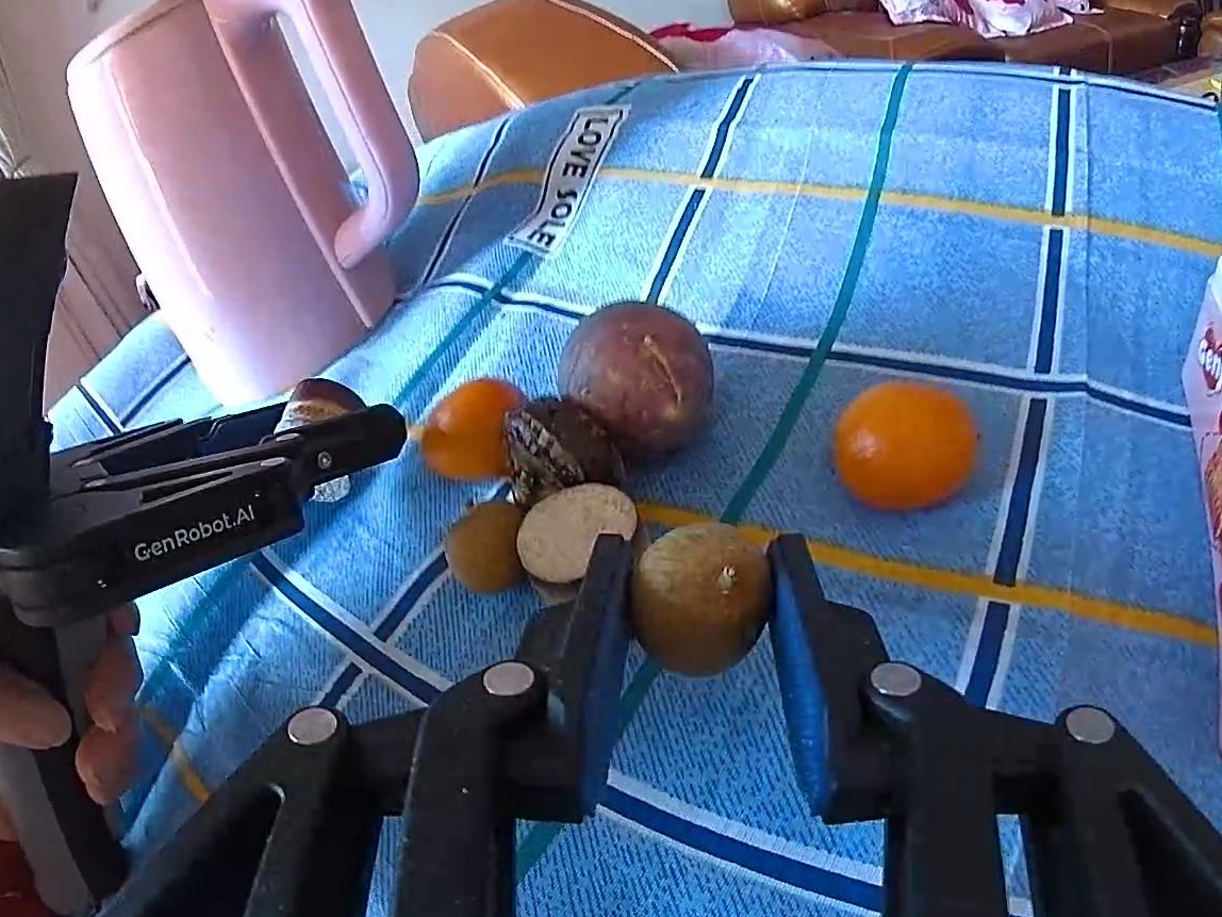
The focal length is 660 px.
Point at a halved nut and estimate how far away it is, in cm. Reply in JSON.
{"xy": [575, 533], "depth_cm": 15.6}
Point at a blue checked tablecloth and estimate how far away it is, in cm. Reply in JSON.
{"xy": [1004, 184], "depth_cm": 23.6}
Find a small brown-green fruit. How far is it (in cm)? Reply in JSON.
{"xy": [700, 600], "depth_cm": 10.2}
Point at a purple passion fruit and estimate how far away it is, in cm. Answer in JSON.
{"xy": [637, 378], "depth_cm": 18.1}
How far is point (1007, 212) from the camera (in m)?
0.233
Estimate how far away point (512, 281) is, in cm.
29.8
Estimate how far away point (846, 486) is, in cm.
17.5
